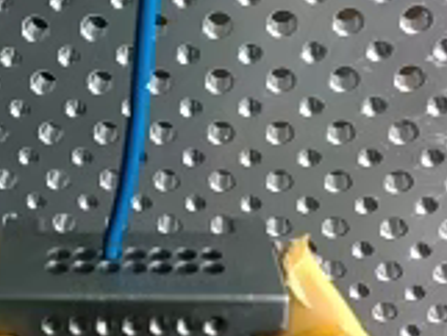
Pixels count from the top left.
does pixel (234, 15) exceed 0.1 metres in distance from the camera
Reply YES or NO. YES
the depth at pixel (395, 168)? ~0.295 metres
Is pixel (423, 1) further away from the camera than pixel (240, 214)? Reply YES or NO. NO
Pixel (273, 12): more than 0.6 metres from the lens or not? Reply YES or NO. NO
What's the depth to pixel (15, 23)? ~0.269 metres
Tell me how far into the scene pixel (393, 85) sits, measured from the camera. ~0.278 metres
